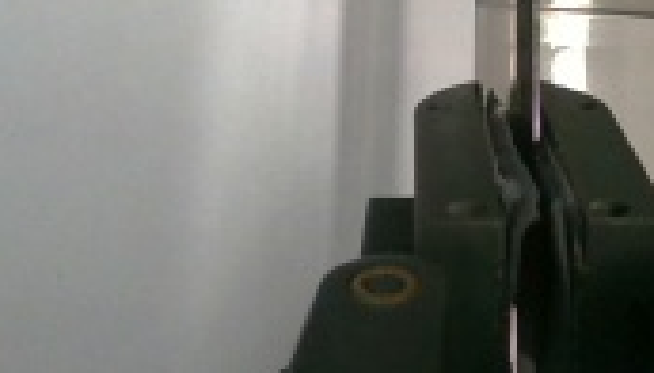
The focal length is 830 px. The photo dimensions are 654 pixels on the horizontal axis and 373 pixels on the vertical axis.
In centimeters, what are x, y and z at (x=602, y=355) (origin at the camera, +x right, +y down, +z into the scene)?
(2.6, 1.6, 7.7)

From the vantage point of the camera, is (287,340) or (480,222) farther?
(287,340)

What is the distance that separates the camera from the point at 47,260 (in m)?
0.143

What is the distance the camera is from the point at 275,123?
14.8cm

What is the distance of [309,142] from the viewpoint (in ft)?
0.487

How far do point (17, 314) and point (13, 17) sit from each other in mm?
49

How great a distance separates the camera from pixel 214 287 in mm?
145

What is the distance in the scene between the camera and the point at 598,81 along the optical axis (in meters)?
0.154

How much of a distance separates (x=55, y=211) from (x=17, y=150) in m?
0.012

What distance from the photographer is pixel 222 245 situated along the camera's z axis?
0.146 meters

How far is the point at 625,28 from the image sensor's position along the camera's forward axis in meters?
0.155

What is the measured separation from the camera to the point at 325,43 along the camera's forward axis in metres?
0.150

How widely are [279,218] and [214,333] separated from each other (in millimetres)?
21

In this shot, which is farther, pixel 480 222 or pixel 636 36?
pixel 636 36

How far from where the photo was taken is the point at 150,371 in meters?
0.143

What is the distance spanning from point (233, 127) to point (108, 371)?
44 mm

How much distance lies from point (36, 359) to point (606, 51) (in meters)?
0.114

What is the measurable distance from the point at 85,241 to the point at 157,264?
0.012 meters

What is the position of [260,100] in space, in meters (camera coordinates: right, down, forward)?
(-0.011, -0.015, 0.148)

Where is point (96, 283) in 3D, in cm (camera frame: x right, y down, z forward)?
(-3.7, 1.5, 14.4)
